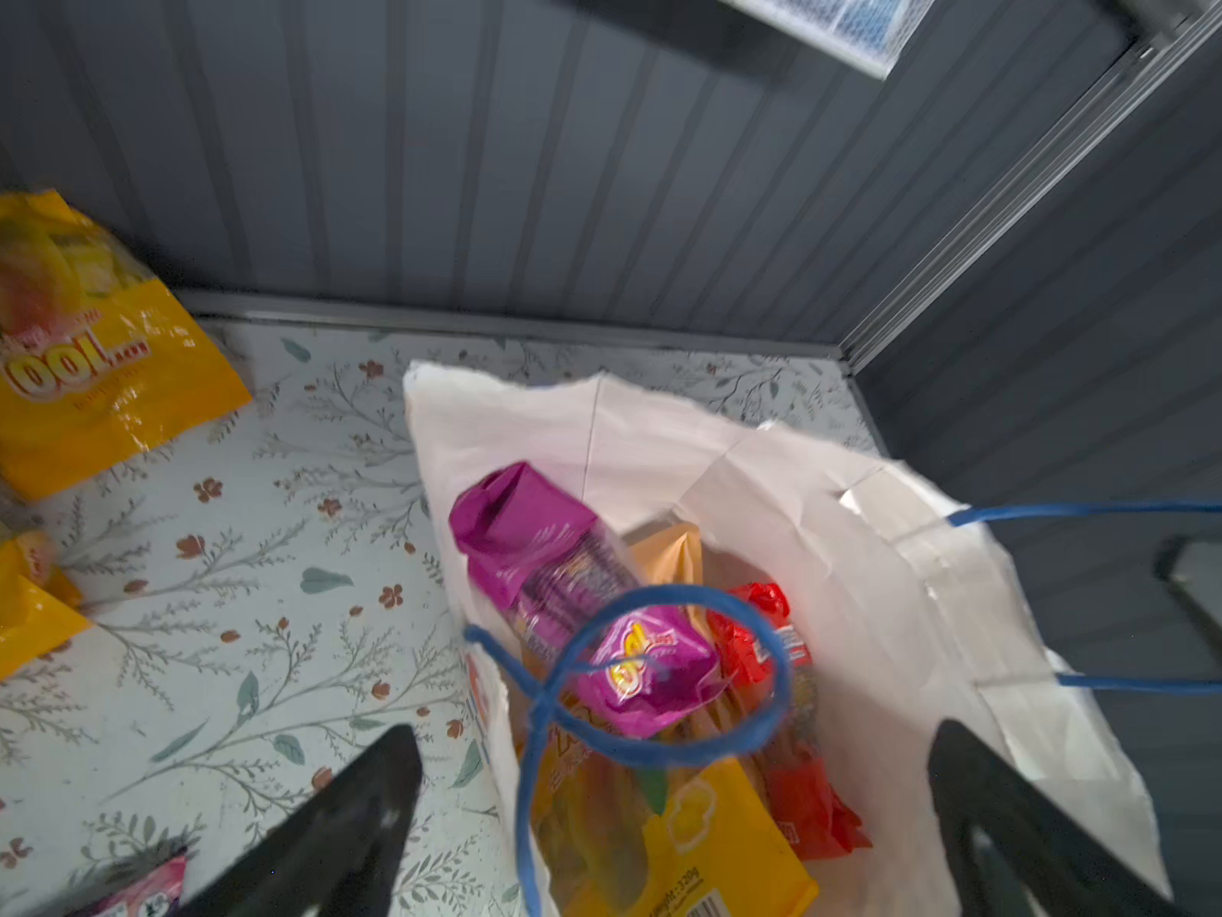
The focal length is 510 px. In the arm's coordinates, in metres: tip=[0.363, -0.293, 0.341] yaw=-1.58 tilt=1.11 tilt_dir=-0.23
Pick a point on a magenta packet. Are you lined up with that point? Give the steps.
Magenta packet: pixel (547, 562)
Spot straight below the gripper: (464, 815)
Error right in the image: about 0.000 m
Error up in the image: about 0.094 m
Image right, in the arm's axes = (cos(yaw), sin(yaw)) = (cos(-1.58), sin(-1.58)) = (-0.009, -1.000)
Image up, in the arm's axes = (-sin(yaw), cos(yaw)) = (1.000, -0.009)
Move = error right * image right + error up * image up = 0.000 * (-0.009, -1.000) + 0.094 * (1.000, -0.009) = (0.094, -0.001) m
Goal = tip + move = (0.363, -0.293) + (0.094, -0.001) = (0.457, -0.294) m
Distance to move = sqrt(0.094^2 + (-0.001)^2) = 0.094 m
Lined up (within 0.02 m)? 0.094 >= 0.02, so no
